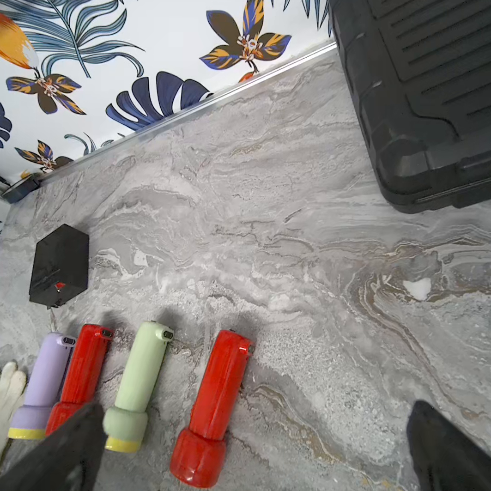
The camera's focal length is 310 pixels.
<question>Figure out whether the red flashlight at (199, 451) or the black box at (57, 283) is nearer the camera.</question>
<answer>red flashlight</answer>
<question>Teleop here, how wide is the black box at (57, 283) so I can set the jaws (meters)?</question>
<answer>0.08</answer>
